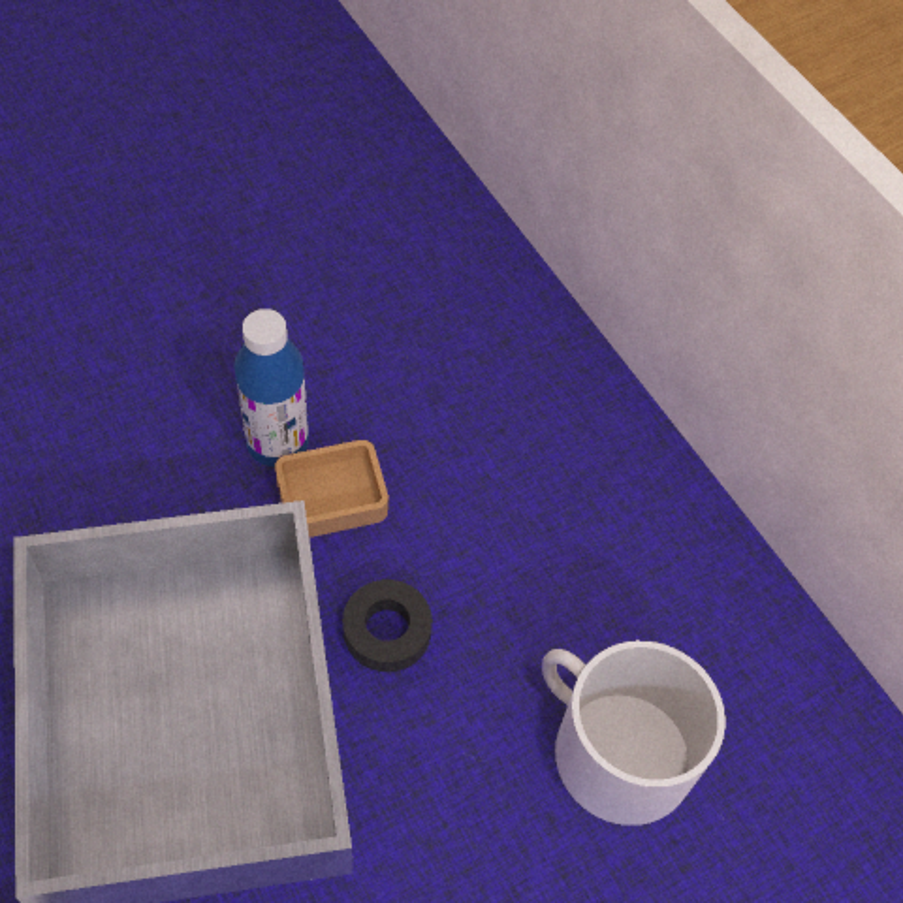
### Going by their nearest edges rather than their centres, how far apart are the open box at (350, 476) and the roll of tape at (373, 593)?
roughly 5.5 centimetres

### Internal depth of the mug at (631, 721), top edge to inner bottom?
roughly 8.6 centimetres

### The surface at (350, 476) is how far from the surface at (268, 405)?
roughly 10.2 centimetres

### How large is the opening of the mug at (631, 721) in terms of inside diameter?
roughly 8.6 centimetres

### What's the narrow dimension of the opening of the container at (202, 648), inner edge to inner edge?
roughly 18.6 centimetres

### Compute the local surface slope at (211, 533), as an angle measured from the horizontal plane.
roughly 90 degrees

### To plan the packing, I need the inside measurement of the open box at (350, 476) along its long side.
roughly 6.7 centimetres

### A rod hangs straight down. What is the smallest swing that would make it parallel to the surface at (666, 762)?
roughly 90 degrees

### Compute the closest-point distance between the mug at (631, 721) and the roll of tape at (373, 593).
roughly 8.3 centimetres

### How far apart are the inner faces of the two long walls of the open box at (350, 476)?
roughly 5.1 centimetres

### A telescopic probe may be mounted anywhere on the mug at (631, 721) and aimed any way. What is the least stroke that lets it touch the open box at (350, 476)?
roughly 17.0 centimetres

